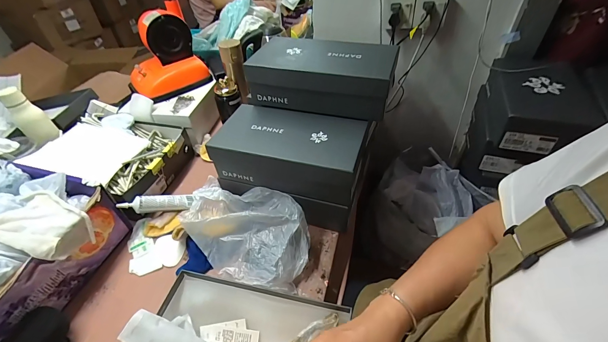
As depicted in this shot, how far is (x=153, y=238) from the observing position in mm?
653

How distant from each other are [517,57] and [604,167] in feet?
2.385

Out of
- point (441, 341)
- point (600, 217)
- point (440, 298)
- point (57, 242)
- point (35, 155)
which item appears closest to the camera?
point (600, 217)

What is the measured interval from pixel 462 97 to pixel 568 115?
35.1cm

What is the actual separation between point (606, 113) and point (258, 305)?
32.62 inches

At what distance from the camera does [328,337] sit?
318 millimetres

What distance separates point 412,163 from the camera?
1.003 meters

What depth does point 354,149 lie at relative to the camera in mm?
549

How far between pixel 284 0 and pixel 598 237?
1227 mm

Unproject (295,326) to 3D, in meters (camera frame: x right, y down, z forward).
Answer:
(-0.014, 0.251, 0.474)

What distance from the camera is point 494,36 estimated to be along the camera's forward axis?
2.697ft

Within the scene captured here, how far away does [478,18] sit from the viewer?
85.6cm

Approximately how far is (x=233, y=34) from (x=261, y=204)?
0.670 meters

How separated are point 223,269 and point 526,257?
0.488 m

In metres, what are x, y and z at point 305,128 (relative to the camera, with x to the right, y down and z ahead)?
(0.002, -0.086, 0.597)

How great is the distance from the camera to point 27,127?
0.752 meters

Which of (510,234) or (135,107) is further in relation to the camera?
(135,107)

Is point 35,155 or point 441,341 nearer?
point 441,341

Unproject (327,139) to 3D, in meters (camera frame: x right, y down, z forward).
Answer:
(0.046, -0.062, 0.572)

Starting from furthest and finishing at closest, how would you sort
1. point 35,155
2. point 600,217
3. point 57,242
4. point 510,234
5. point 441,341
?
1. point 35,155
2. point 57,242
3. point 441,341
4. point 510,234
5. point 600,217

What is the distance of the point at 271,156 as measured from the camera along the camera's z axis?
0.545 meters

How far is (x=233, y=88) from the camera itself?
853 mm

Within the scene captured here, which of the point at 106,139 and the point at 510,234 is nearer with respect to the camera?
the point at 510,234
